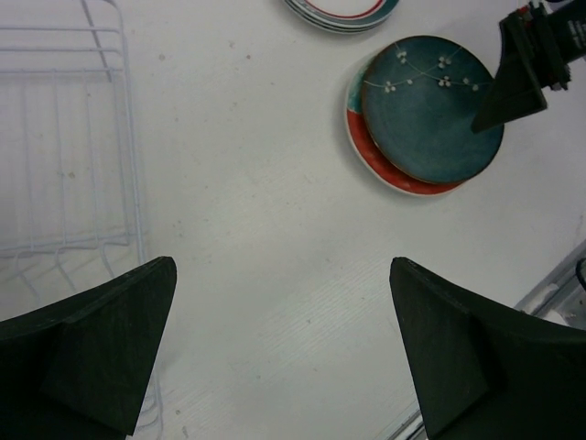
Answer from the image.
The dark teal plate located at <430, 111> sits 492 mm from the camera.
The red-rimmed plate located at <373, 167> sits 452 mm from the camera.
The surface at <344, 110> sits 461 mm from the camera.
The surface at <143, 68> sits 430 mm from the camera.
The surface at <381, 250> sits 469 mm from the camera.
The surface at <525, 304> sits 509 mm from the camera.
Of the two, the surface at <209, 280> and the surface at <18, 408>, the farther is the surface at <209, 280>.
The surface at <494, 391> has a depth from the camera of 72 mm.
